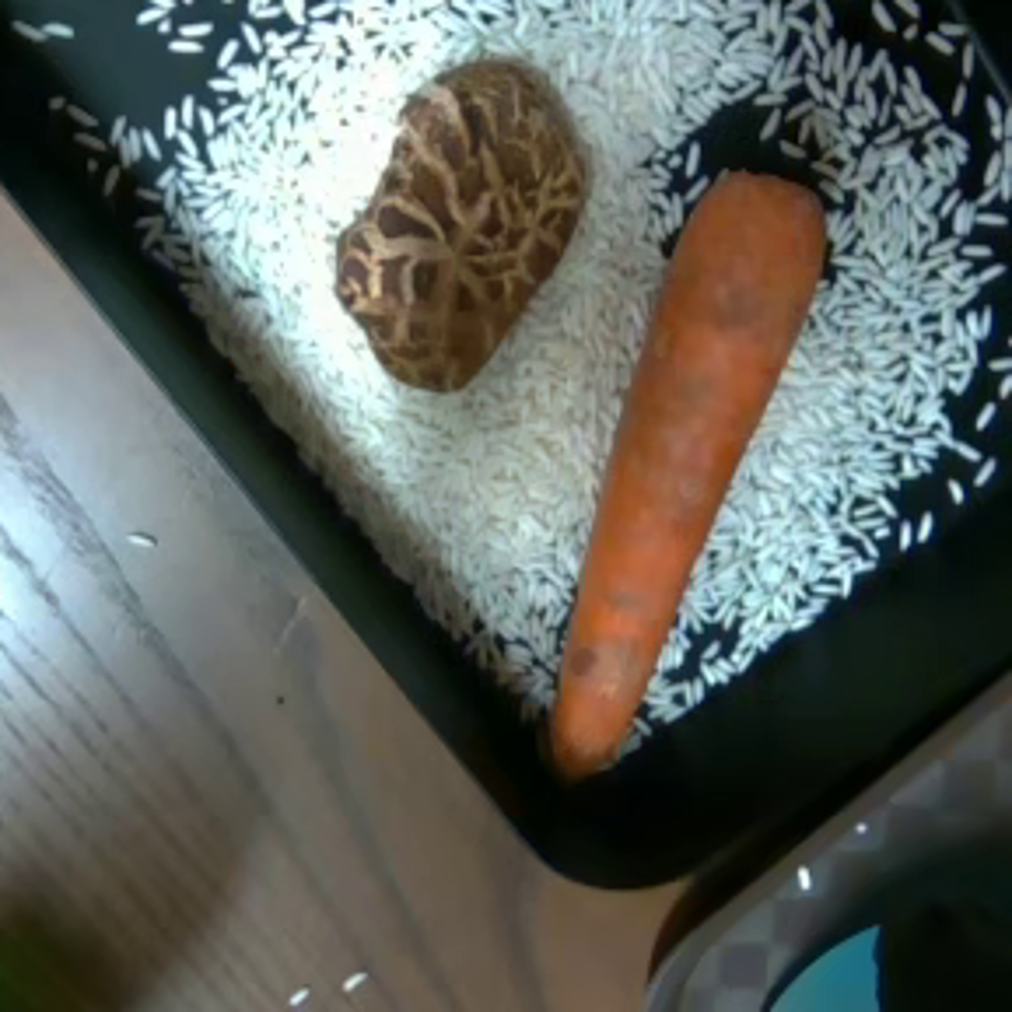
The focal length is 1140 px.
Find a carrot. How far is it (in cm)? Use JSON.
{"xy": [747, 257], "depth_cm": 22.1}
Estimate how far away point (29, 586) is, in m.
0.263
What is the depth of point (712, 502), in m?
0.239
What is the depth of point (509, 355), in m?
0.250
